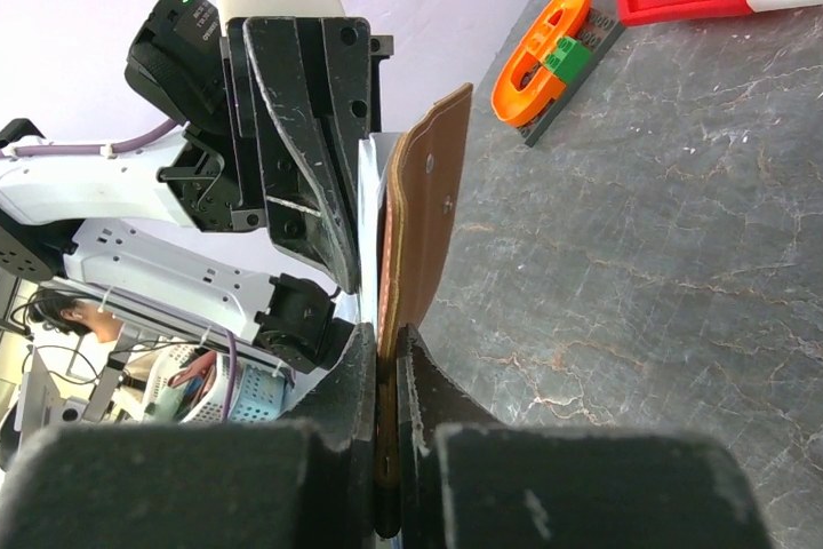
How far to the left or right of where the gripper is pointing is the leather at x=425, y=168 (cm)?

right: 1 cm

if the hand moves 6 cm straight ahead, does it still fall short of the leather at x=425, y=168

nope

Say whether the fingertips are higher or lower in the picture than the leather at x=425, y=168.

lower

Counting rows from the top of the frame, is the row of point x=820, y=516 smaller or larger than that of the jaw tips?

larger

